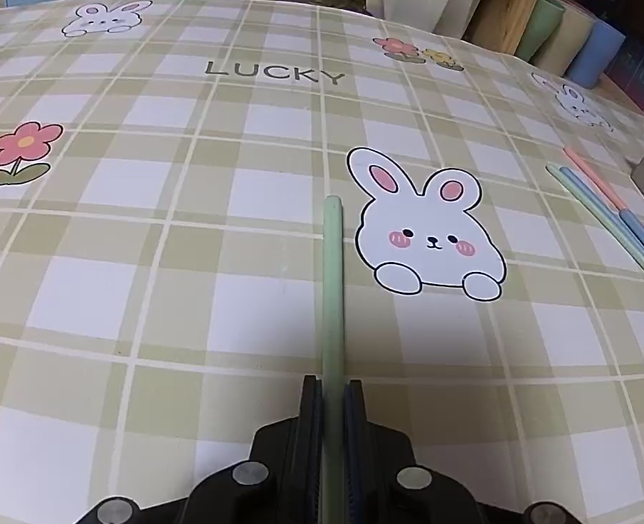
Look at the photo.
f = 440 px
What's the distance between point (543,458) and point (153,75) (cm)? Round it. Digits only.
29
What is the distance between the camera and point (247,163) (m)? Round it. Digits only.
0.20
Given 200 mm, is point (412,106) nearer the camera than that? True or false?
false
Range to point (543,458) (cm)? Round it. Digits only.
13
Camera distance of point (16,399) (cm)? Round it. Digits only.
11
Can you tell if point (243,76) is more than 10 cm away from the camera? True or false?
true
